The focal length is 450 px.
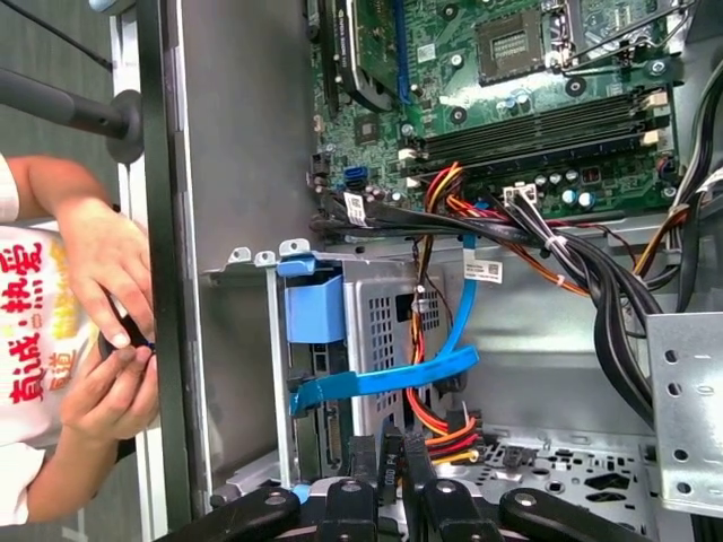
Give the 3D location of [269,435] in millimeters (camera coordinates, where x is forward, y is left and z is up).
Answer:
(290, 58, -104)

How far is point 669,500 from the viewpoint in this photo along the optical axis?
0.451 feet

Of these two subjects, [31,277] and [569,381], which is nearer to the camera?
[569,381]

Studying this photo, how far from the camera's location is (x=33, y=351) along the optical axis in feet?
2.098

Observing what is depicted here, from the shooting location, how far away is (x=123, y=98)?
508 mm

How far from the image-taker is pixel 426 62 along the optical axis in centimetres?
32.3

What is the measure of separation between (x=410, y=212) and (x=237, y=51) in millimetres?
161

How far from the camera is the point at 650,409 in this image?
0.543 feet

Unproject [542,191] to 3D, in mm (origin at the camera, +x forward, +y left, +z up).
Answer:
(283, -116, 53)

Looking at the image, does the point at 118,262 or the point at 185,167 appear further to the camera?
the point at 118,262

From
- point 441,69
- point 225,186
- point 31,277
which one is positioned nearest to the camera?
point 225,186

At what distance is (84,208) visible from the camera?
50.0 cm

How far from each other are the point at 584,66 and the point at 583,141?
4.8 cm

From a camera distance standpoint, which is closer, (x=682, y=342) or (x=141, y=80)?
(x=682, y=342)

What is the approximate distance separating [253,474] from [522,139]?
25.7 centimetres

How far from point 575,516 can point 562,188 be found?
0.222m

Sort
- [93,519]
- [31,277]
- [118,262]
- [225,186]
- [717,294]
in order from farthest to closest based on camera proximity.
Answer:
[93,519], [31,277], [118,262], [225,186], [717,294]

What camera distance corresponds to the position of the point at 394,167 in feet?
1.094

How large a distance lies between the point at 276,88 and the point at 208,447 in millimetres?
249

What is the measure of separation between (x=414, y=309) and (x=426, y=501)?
16.6cm

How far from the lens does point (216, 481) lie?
237mm

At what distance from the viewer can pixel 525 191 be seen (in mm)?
266

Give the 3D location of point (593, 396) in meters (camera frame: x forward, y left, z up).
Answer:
(0.289, -0.152, -0.079)
